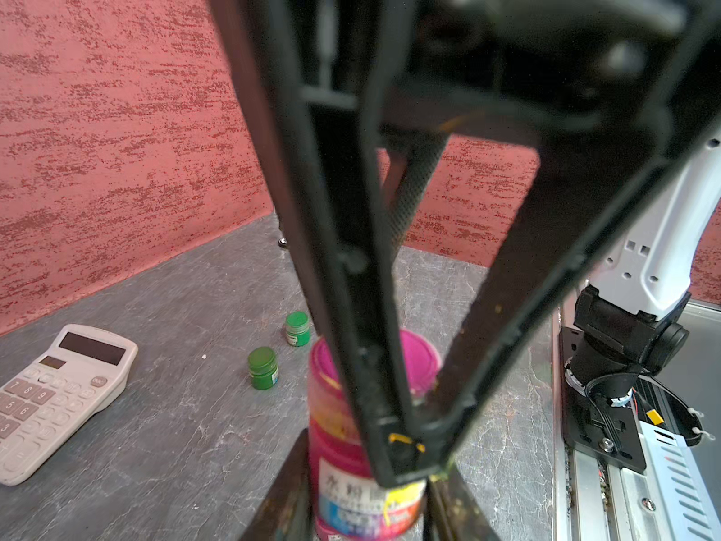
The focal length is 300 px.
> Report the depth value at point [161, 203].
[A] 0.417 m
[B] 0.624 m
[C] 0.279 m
B
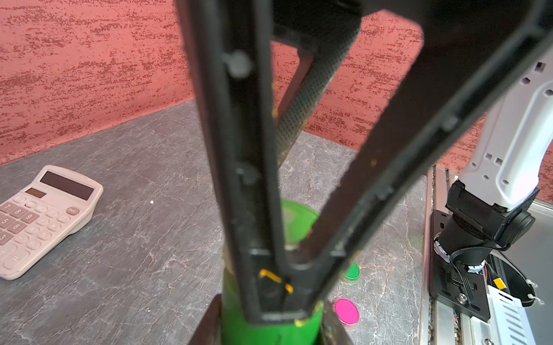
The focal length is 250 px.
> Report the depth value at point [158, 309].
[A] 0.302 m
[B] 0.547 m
A
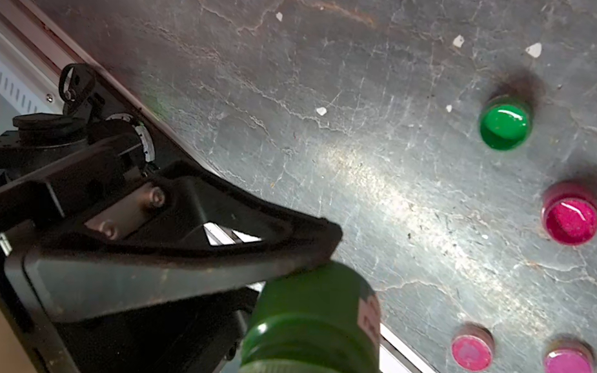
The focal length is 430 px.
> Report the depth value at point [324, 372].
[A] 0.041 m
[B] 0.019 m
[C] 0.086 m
C
